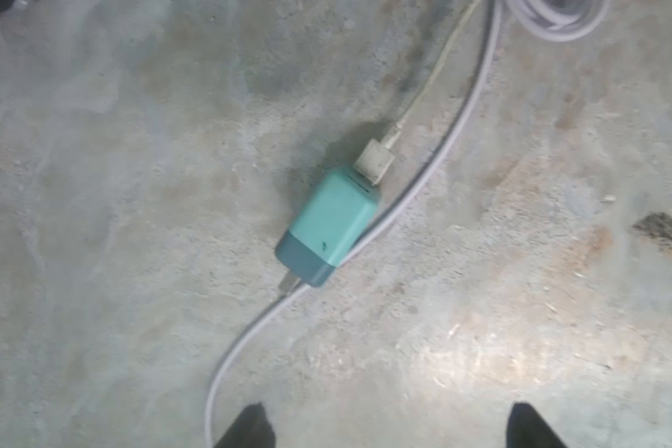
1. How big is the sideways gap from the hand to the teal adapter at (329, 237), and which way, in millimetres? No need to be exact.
Left 24 mm
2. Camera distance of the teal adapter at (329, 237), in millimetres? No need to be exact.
174 mm
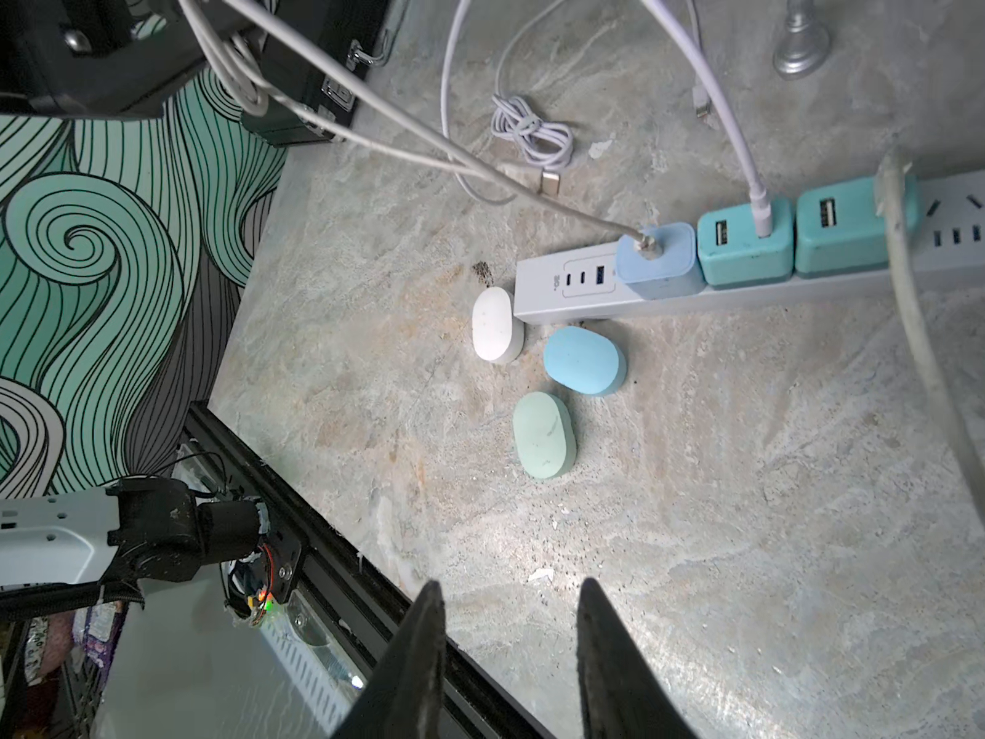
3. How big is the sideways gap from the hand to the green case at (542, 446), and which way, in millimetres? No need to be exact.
Right 28 mm
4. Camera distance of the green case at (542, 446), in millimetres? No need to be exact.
293 mm
